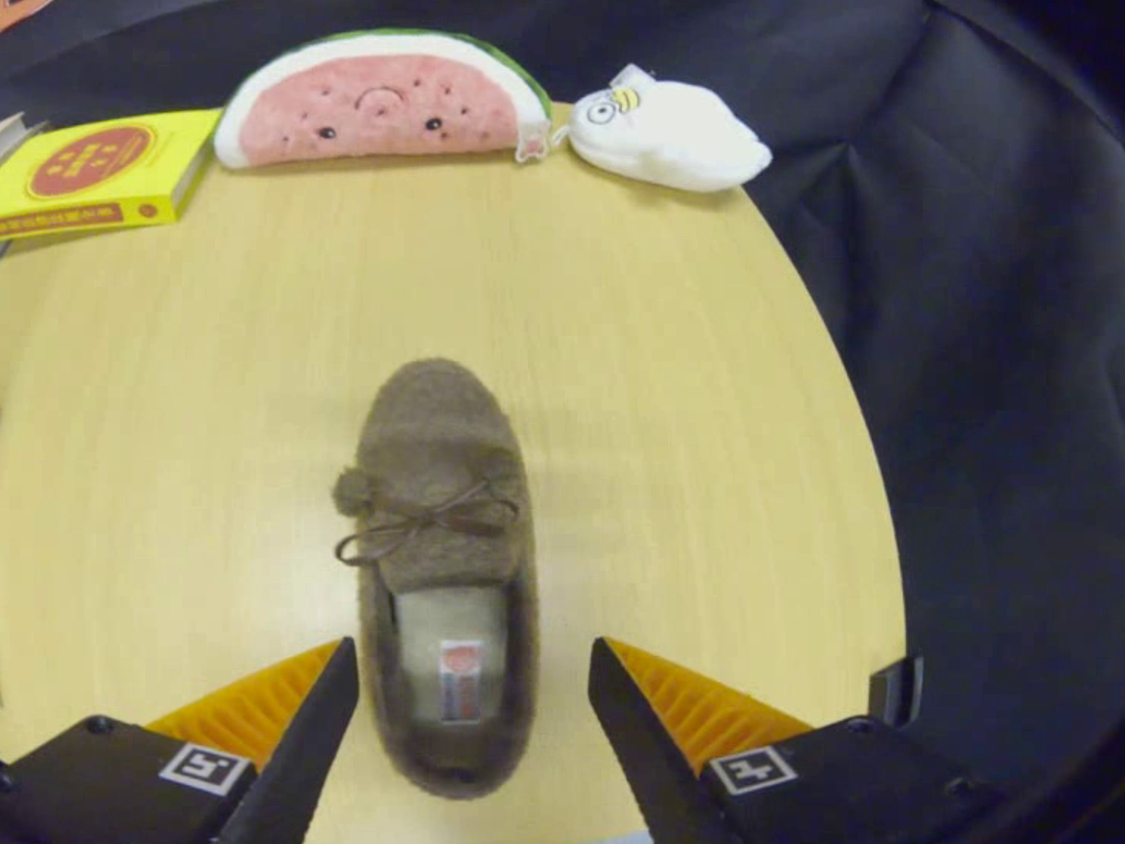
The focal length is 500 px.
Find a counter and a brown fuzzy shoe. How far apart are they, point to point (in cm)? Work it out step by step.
Counter: at (185, 408), depth ~ 27.5 cm
Brown fuzzy shoe: at (443, 570), depth ~ 19.9 cm
Difference across the image ~ 19.4 cm
Depth difference = 27.5 - 19.9 = 7.6 cm
Total distance = sqrt(difference across the image**2 + depth difference**2) = sqrt(19.4**2 + 7.6**2) = 20.8 cm
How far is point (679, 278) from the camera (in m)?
0.393
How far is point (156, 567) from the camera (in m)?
0.229
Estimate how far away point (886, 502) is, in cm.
33.3
